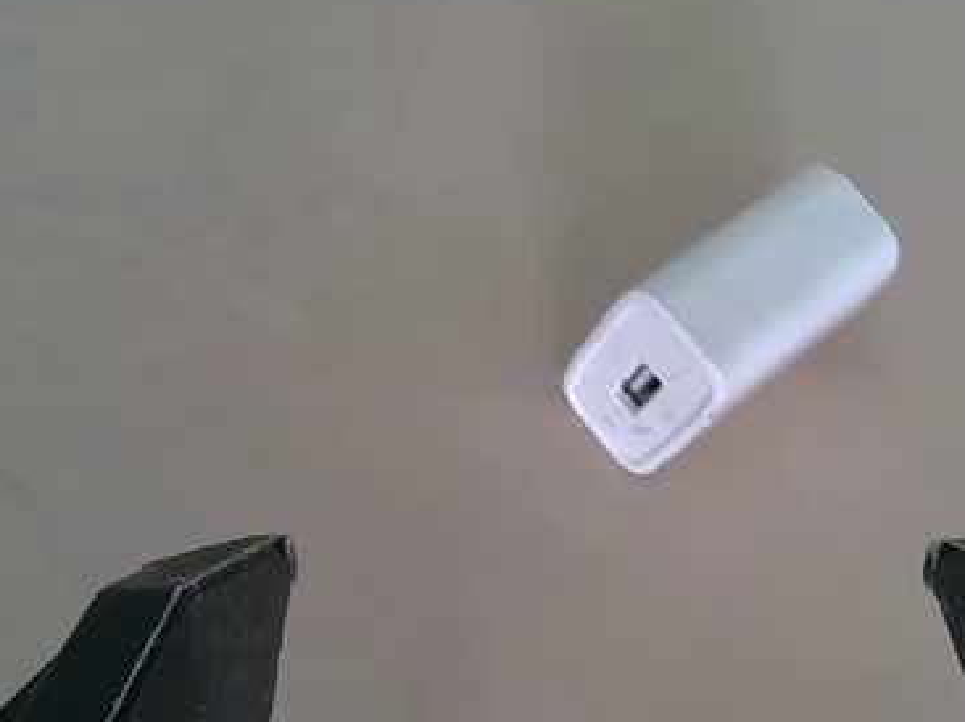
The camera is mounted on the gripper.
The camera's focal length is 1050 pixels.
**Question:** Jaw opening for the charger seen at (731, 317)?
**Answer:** 2.3 centimeters.

